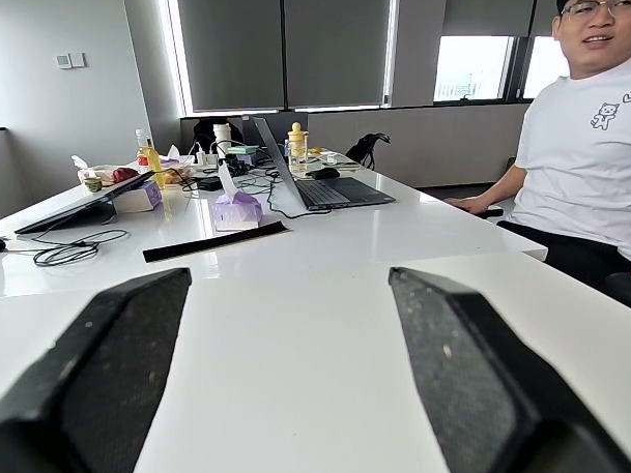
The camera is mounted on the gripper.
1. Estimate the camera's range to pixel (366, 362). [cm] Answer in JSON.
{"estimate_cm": 30.7}
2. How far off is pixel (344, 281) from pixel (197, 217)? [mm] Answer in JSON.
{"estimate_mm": 459}
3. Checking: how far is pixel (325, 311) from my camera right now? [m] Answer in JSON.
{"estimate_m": 0.389}
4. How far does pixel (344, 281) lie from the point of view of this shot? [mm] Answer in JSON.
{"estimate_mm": 459}
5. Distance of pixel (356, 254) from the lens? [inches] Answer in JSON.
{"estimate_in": 21.7}
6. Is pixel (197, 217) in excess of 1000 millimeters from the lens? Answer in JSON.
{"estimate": false}
